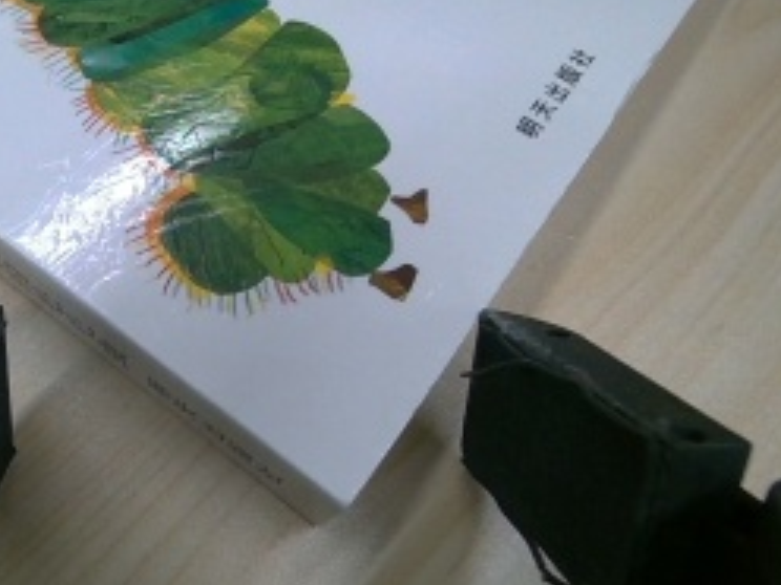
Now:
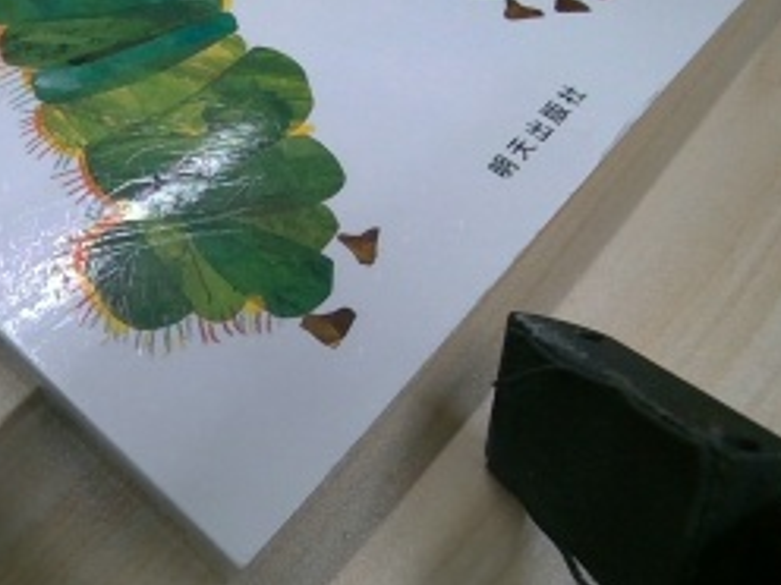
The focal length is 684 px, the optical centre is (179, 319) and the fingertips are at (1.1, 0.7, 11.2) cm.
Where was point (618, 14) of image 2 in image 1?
out of view
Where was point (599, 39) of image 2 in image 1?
[600, 3]
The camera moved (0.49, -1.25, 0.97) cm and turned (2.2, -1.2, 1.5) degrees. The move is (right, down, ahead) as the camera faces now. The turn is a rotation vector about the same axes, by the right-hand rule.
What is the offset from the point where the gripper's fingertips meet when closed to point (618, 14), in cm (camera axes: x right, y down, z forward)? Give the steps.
In image 1: out of view, so can't triangulate
Depth ~ 11.3 cm
Right of the camera = (x - centre x) * depth / focal length = (618 - 179) * 11.3 / 684 = 7.3 cm
Down from the camera = (y - centre y) * depth / focal length = (14 - 319) * 11.3 / 684 = -5.0 cm
Offset = (right, down, depth) - fingertips = (7.3, -5.0, 11.3) - (1.1, 0.7, 11.2) = (6.2, -5.7, 0.1) cm
Would the fingertips close on that exact spot? no
